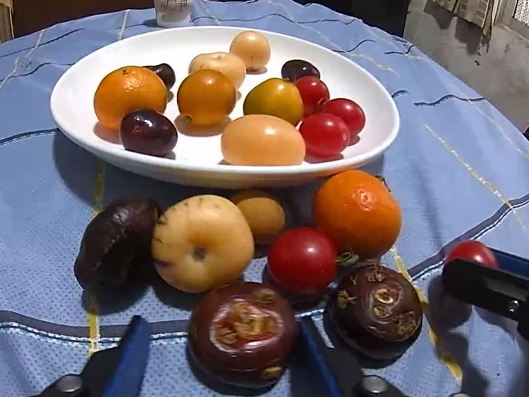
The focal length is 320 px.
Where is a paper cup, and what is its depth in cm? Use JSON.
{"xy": [173, 2], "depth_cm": 35.8}
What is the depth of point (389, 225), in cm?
12.6
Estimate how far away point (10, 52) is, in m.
0.36
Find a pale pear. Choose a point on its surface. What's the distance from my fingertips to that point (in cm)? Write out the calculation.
Where the fingertips would meet: at (220, 328), depth ≈ 13.1 cm
Pale pear: at (203, 242), depth ≈ 11.5 cm
Forward = object depth − fingertip depth = 11.5 − 13.1 = -1.6 cm
Right of the fingertips ≈ -0.6 cm
Down from the fingertips ≈ -3.6 cm
Straight-line distance = √(forward² + right² + down²) = √((-1.6)² + (-0.6)² + (-3.6)²) = 4.0 cm
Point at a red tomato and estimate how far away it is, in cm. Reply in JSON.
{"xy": [471, 254], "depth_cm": 11.4}
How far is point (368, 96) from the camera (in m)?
0.21
